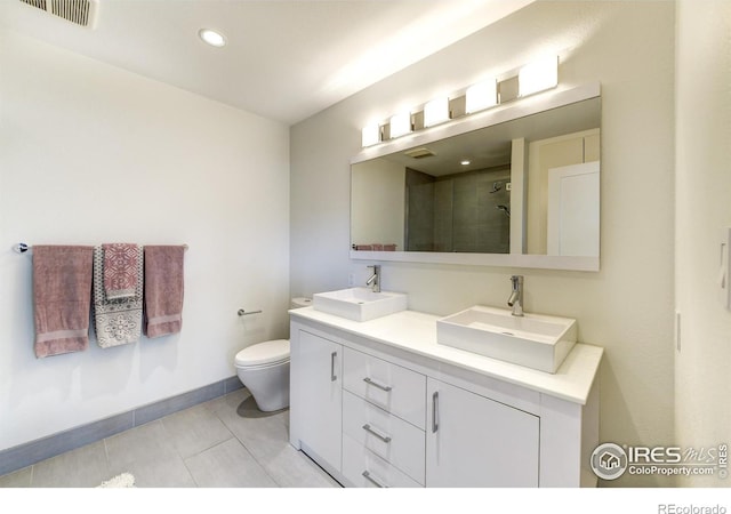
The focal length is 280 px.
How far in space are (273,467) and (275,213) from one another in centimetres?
201

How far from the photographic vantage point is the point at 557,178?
1.33 metres

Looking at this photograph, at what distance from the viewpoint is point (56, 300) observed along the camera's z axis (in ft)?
5.42

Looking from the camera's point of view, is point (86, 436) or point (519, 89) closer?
point (519, 89)

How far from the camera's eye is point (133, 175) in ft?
6.42

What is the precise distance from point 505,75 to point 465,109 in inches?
9.0

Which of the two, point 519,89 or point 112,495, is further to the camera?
point 519,89

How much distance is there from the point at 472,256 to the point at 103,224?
233cm

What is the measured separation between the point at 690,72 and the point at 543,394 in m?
1.03

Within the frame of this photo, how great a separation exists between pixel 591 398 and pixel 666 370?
31 cm

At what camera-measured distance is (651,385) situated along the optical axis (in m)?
1.12

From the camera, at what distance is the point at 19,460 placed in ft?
5.24

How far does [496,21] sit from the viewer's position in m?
1.47

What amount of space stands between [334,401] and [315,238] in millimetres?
1436

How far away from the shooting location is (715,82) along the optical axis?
59 cm

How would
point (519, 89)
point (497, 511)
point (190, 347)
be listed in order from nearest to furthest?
point (497, 511) → point (519, 89) → point (190, 347)

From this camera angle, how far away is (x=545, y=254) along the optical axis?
1.35 meters

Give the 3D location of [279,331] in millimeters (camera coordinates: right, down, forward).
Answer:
(-844, 732, 2777)

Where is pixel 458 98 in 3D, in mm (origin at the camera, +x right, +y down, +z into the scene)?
(530, -900, 1615)

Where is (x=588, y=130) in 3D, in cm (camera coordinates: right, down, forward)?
(98, -55, 124)

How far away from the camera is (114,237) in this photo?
6.22 ft

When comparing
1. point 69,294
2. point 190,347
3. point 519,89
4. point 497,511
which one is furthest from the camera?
point 190,347
